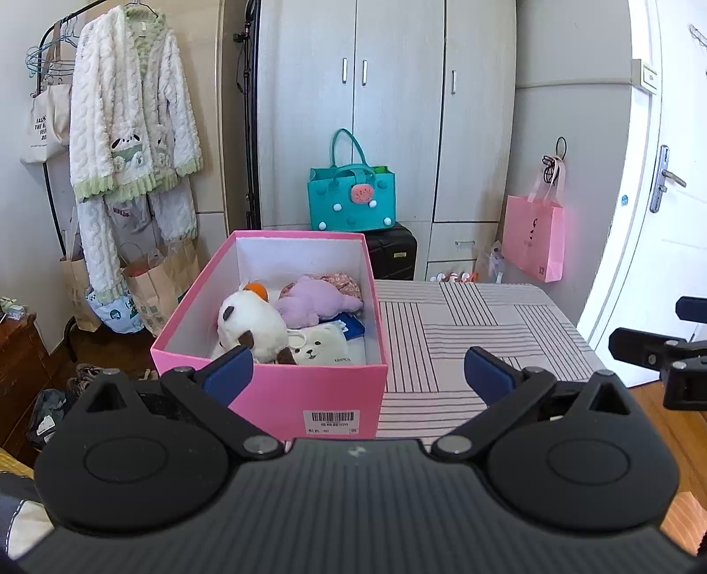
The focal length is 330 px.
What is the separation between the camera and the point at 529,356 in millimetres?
412

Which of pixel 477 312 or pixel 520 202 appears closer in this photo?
pixel 477 312

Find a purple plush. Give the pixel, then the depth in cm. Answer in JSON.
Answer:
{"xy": [313, 303], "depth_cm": 42.0}

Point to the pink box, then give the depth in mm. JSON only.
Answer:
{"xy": [309, 390], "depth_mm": 251}

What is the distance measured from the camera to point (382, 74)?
1.047m

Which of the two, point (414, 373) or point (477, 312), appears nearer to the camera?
point (414, 373)

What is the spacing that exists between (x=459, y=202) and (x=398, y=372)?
110.0 centimetres

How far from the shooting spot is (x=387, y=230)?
3.868 feet

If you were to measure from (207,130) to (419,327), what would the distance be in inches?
44.81

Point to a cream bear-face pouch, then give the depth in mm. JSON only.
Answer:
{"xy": [323, 349], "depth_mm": 372}

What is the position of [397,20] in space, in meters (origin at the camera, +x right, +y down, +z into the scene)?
(0.152, -0.929, 0.948)

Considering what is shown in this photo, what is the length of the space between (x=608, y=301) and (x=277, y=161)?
49.34 inches

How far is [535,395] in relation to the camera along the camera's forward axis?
7.6cm

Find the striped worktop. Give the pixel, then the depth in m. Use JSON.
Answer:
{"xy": [477, 326], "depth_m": 0.476}

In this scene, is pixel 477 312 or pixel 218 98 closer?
pixel 477 312

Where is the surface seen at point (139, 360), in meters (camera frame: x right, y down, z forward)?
(-0.943, 0.388, 1.175)

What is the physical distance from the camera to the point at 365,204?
1086 mm

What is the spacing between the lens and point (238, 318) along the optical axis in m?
0.324

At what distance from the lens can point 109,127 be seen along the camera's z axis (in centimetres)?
66.0

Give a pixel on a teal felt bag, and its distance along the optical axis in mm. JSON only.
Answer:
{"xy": [351, 202], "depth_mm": 1071}

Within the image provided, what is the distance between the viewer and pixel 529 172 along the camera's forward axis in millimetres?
1165

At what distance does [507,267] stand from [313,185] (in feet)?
2.850

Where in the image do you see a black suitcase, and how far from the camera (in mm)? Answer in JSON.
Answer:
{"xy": [393, 256], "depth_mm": 1138}
